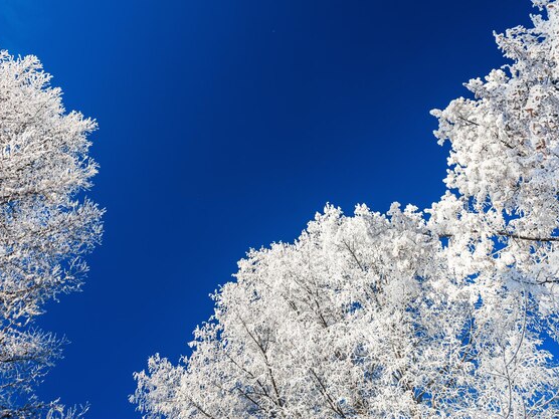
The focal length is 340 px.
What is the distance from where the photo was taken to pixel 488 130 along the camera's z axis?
4.51m

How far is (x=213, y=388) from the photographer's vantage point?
911 cm

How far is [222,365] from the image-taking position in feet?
30.8

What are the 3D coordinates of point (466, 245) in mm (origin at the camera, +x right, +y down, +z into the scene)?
(2504, 488, 4663)

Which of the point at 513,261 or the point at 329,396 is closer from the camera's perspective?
the point at 513,261

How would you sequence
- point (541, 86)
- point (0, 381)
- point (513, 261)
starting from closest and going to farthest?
1. point (541, 86)
2. point (513, 261)
3. point (0, 381)

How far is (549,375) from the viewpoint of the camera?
7.05m

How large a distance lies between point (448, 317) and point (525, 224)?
349cm

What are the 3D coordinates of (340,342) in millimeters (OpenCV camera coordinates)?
(1250, 2737, 7078)

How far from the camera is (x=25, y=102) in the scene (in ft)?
23.8

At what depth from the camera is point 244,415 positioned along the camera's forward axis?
9.64 m

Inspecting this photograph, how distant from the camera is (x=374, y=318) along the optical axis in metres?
7.26

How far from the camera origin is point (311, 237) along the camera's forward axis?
11509 mm

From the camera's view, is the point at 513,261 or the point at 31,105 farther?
the point at 31,105

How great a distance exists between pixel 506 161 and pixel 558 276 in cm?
147

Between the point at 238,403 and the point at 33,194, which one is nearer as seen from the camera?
the point at 33,194

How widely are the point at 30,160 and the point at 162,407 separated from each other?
313 inches

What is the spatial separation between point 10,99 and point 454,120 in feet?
27.0

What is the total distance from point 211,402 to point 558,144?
9.00 m

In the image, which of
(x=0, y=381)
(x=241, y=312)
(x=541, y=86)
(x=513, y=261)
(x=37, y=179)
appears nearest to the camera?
(x=541, y=86)

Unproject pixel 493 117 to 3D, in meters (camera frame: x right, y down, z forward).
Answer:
(2.65, -1.15, 4.31)

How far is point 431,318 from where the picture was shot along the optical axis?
7628mm

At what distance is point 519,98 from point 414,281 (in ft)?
9.22
